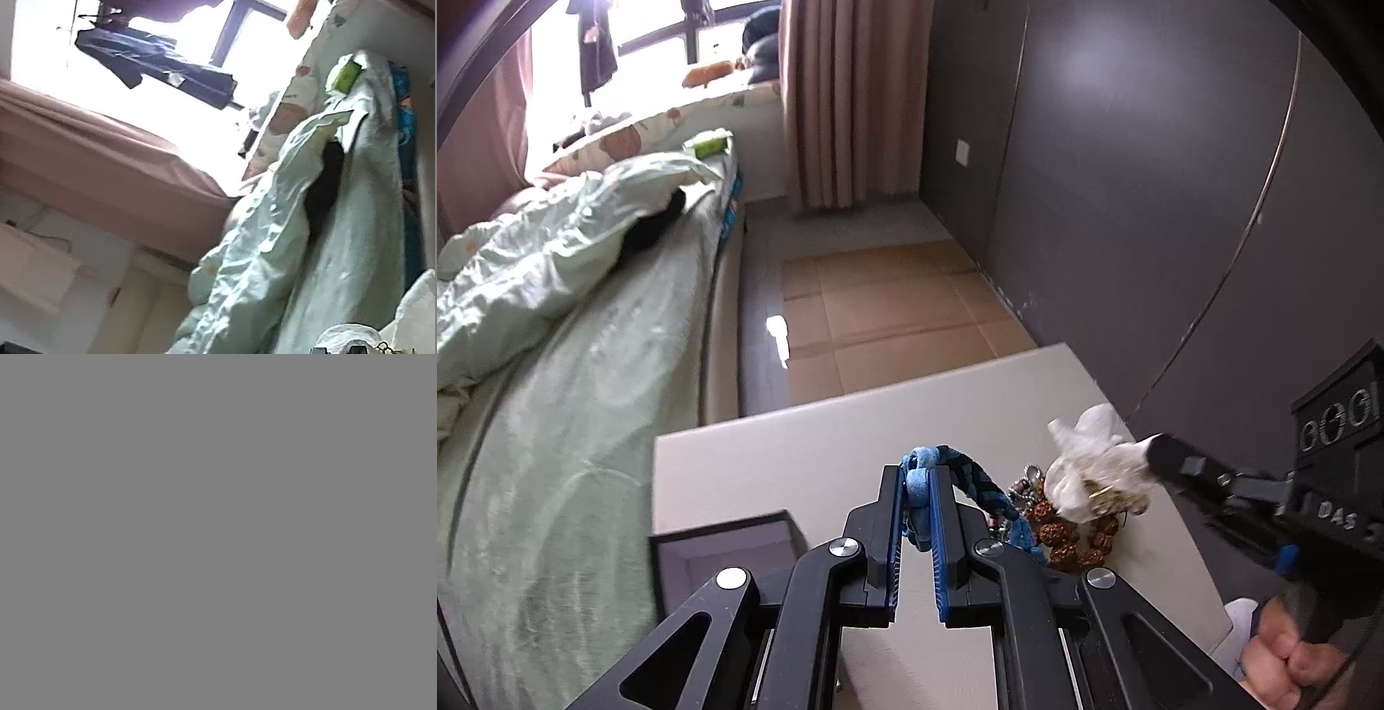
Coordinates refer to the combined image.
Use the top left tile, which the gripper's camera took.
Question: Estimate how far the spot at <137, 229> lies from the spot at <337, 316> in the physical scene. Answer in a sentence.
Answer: The distance from the spot at <337, 316> to the spot at <137, 229> is 2.20 m.

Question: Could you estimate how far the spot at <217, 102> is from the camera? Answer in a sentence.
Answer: The spot at <217, 102> sits 2.39 m from the camera.

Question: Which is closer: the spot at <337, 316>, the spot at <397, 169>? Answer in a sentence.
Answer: In the depth comparison of the spot at <337, 316> and the spot at <397, 169>, the closer one is the spot at <337, 316>.

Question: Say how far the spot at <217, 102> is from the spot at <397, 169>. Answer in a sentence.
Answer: The direct distance between the spot at <217, 102> and the spot at <397, 169> works out to 1.66 m.

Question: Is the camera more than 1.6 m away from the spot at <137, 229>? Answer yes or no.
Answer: Yes.

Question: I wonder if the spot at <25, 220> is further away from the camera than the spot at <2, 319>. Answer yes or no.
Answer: Yes.

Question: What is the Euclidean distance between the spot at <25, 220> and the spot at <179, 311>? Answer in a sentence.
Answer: Between the spot at <25, 220> and the spot at <179, 311>, the distance is 1.37 m.

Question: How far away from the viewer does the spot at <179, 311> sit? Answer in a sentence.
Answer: The depth of the spot at <179, 311> is 2.52 m.

